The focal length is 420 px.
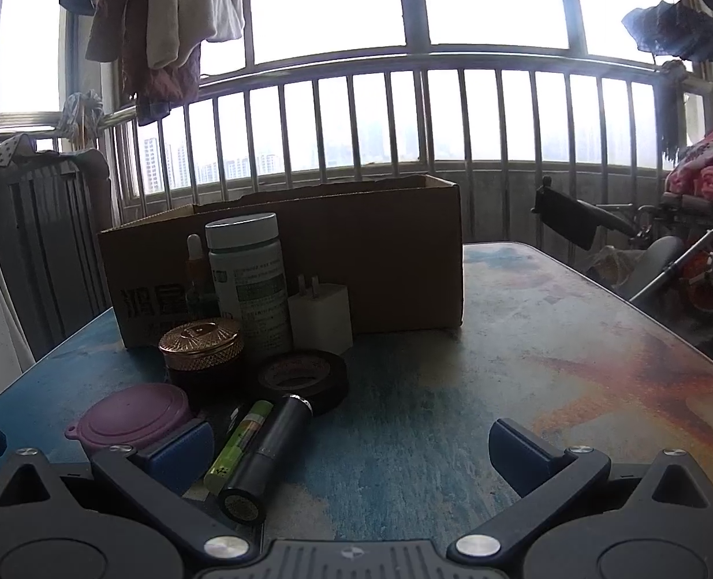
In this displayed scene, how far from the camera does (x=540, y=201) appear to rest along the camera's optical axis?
117.2 centimetres

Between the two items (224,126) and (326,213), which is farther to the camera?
(224,126)

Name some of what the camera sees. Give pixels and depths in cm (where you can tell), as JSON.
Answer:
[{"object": "tape roll", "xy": [303, 374], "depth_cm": 27.9}, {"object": "white charger", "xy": [320, 316], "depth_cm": 31.1}, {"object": "wheelchair", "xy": [703, 250]}, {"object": "purple case", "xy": [134, 423], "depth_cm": 21.8}, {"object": "box", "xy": [357, 250], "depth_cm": 33.0}, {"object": "table", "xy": [616, 365], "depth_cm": 27.7}]

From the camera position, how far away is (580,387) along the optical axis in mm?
256

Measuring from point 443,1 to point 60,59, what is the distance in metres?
1.92

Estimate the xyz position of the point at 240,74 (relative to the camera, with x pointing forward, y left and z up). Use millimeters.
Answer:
(1675, 512, 964)

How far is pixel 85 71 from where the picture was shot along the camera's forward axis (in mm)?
1690

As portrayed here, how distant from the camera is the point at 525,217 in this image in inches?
65.56

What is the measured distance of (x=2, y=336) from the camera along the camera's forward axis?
2.544ft

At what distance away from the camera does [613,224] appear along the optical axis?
1.12 metres

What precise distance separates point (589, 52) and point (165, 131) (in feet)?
6.42

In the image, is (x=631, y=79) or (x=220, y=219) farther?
(x=631, y=79)

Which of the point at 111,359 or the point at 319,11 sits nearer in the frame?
the point at 111,359

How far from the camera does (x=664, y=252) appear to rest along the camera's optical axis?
1001 mm

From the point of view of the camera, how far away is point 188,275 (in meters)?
0.34

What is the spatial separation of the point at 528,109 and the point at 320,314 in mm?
1626

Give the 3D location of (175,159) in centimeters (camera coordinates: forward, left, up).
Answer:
(182.2, 85.5, 62.9)

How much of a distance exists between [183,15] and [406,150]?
3.340 ft
